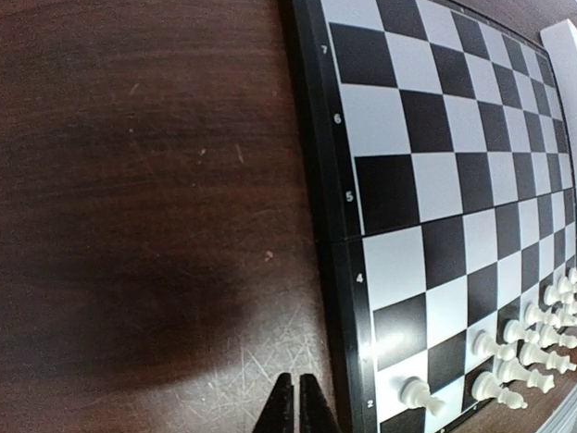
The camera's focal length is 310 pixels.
- what depth is the point at (392, 280) at
(Unit: centimetres) No need to be exact.
- roughly 13 cm
- Compute the depth of the point at (351, 261) in camera coordinates. (Unit: centimetres) No need to be exact.
- roughly 12 cm
- Which of these two is further from the camera: the point at (512, 324), the point at (108, 316)?
- the point at (512, 324)
- distance from camera to the point at (525, 320) (centimetres)? No need to be exact.
- roughly 17 cm
- What's the spatial distance between the point at (370, 70) and the point at (512, 324) (centimetres)? No need to be exact.
- roughly 18 cm
- What distance is there between the point at (392, 280) and the point at (222, 404) (centimetres)? No need to be exact.
- roughly 9 cm
- Depth estimate for the point at (370, 70), please. (Unit: centimetres) No need to be exact.
- roughly 13 cm
